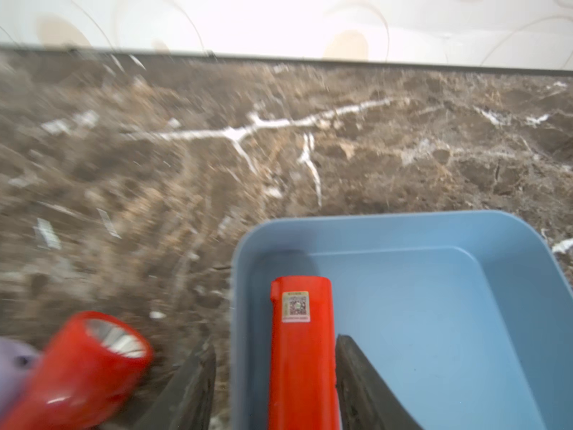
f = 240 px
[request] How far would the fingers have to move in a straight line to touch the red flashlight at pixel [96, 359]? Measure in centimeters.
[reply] 8.4 centimetres
